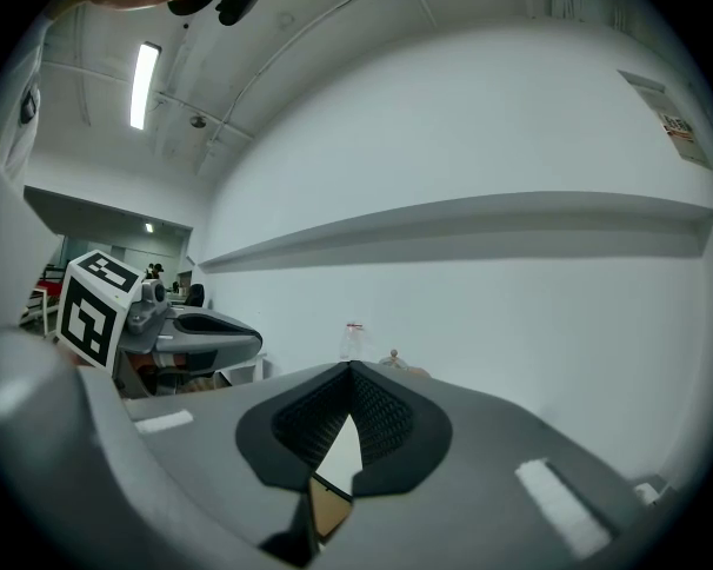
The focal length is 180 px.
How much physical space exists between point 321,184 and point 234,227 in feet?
3.959

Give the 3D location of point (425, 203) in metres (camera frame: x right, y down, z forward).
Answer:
(0.225, -0.265, 0.525)

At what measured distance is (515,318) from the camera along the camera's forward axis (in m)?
0.460

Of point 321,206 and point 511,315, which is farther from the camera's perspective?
point 321,206

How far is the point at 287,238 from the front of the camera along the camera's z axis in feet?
3.218

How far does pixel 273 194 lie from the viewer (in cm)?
110.5

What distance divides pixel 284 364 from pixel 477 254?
1.181 metres

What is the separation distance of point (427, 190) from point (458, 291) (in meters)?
0.360

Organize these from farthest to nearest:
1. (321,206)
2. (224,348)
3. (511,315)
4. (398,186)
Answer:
(321,206) > (398,186) > (511,315) > (224,348)

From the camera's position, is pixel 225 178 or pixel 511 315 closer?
pixel 511 315

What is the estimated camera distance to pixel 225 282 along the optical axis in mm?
1773

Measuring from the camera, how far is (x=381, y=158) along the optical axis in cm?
63.7

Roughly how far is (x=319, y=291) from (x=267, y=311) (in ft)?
1.758

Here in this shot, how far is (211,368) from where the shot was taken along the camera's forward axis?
12.7 cm

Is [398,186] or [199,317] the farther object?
[398,186]

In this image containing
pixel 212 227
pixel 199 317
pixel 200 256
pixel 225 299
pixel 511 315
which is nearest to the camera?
pixel 199 317

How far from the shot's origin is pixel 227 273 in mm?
1747

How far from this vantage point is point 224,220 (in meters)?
1.770

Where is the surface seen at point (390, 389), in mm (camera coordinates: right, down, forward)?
(15, 48, 76)

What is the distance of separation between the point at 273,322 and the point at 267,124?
7.717 ft

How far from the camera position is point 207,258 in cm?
202.1

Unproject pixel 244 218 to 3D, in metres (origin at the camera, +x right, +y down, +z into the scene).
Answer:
(-1.002, -0.585, 1.367)

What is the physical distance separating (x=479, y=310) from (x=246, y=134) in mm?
3109
